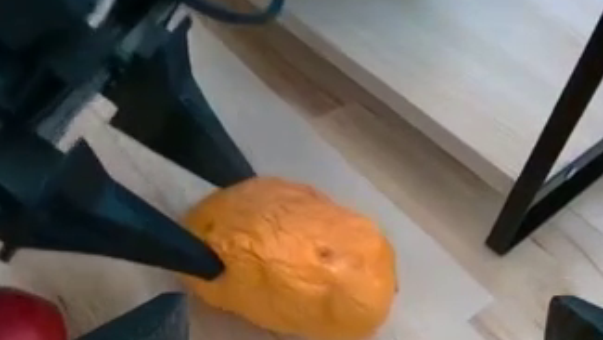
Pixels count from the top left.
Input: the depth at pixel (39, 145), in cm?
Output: 19.5
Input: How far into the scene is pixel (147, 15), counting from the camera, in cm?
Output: 25.0
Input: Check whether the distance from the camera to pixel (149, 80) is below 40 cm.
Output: Yes
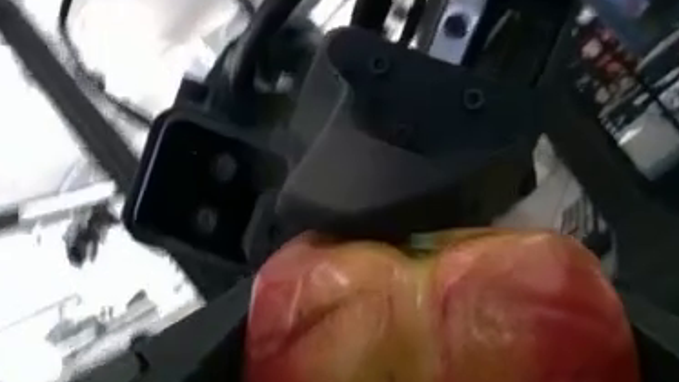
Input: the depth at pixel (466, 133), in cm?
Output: 14.0
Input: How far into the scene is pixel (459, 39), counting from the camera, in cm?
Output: 15.6
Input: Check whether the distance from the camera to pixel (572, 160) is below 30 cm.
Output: No
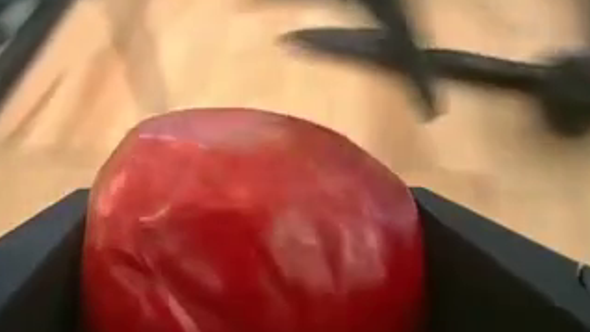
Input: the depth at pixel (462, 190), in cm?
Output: 41.0
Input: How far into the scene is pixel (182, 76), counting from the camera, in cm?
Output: 51.4
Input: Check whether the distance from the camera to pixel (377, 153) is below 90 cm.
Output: Yes
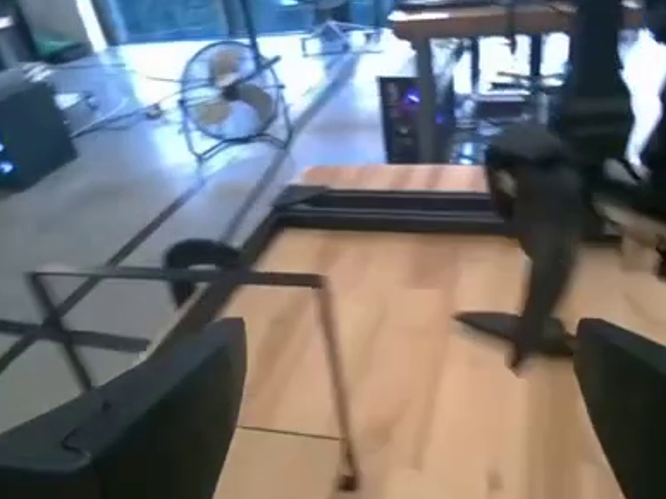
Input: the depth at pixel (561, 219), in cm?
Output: 21.8
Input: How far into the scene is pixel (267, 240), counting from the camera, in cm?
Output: 70.4
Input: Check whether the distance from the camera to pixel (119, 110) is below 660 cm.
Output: Yes
